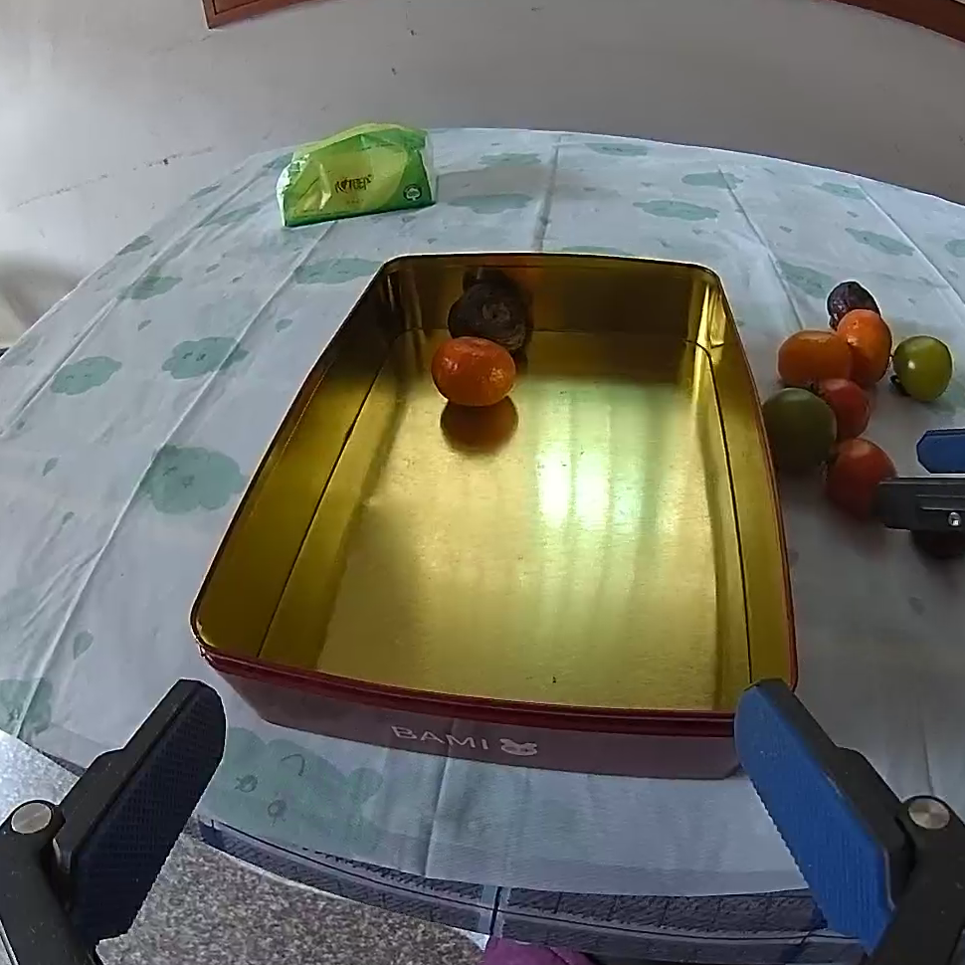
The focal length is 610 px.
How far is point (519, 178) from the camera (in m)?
0.512
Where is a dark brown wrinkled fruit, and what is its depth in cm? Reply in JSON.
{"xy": [487, 309], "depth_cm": 30.3}
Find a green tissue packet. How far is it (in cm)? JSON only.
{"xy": [372, 166], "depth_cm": 45.3}
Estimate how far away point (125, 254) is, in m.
0.516
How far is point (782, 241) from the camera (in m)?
0.406
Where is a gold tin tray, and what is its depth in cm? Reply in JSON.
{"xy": [571, 556], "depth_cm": 23.2}
